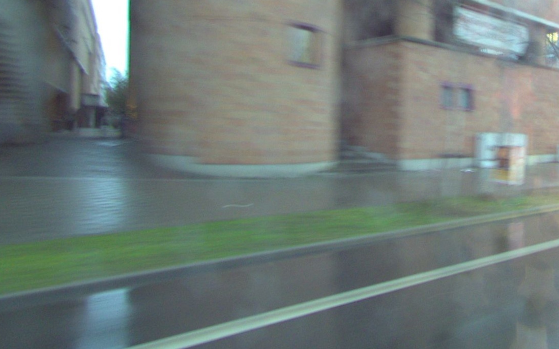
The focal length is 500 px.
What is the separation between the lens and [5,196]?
988 cm

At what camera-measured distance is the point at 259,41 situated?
44.9ft

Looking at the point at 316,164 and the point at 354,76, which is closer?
the point at 316,164

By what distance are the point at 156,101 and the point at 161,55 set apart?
4.05 feet

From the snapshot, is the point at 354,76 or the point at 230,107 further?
the point at 354,76

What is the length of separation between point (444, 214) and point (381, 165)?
23.6ft

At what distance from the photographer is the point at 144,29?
15.4 m

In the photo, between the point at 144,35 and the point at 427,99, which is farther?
the point at 427,99

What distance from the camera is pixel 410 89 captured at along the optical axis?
16849 mm

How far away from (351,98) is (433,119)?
10.6ft

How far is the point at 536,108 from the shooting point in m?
21.7

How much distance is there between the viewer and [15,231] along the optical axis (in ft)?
24.2

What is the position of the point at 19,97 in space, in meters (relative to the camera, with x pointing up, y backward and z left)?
(2.30, -16.54, 7.79)

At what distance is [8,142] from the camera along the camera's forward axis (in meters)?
18.8

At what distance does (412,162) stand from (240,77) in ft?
22.9

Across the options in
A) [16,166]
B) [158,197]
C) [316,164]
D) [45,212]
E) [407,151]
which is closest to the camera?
[45,212]

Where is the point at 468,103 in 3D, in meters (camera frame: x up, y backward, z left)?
(2.69, -19.03, -7.47)

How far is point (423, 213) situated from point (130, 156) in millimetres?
10157

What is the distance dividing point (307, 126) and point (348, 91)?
513 centimetres

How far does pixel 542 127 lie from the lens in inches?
871

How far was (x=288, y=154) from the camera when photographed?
14.3 meters

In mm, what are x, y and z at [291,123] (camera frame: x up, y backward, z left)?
(1389, -14236, -355)

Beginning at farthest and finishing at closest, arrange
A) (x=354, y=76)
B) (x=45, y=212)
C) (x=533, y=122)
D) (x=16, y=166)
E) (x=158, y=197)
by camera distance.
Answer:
(x=533, y=122)
(x=354, y=76)
(x=16, y=166)
(x=158, y=197)
(x=45, y=212)
